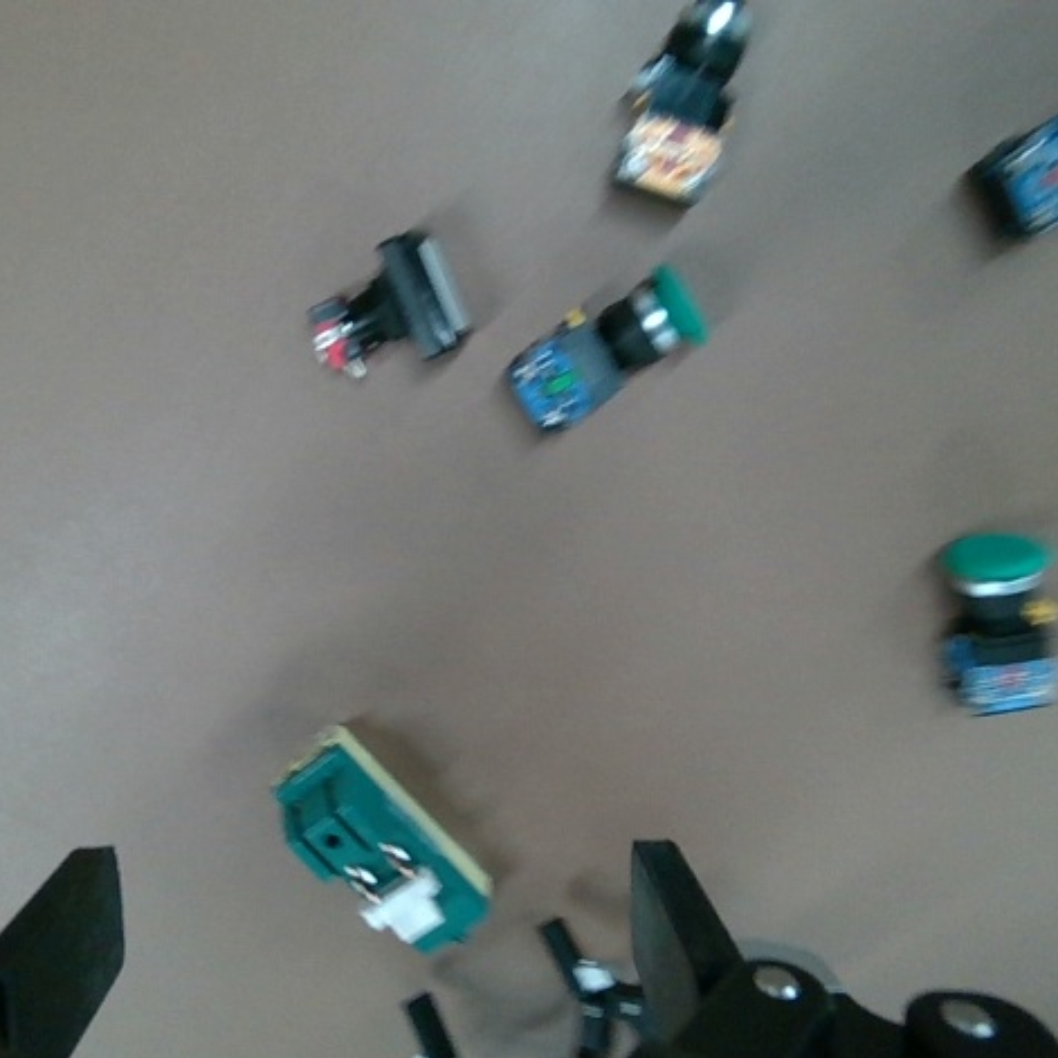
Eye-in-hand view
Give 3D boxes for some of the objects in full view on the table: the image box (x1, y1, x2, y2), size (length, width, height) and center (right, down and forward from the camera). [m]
green terminal block: [274, 726, 492, 952]; [0.122, 0.048, 0.047]; [-0.071, 0.157, 0.425] m

